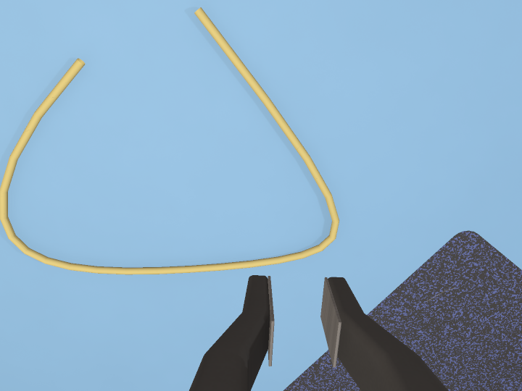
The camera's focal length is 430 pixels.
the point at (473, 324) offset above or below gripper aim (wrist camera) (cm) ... 12.5 down
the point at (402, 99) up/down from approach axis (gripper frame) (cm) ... 5.1 up
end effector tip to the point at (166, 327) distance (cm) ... 21.9
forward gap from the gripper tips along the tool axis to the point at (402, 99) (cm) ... 14.0
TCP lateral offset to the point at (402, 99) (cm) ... 7.9 right
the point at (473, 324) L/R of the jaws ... right
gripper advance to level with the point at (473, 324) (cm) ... 14.6
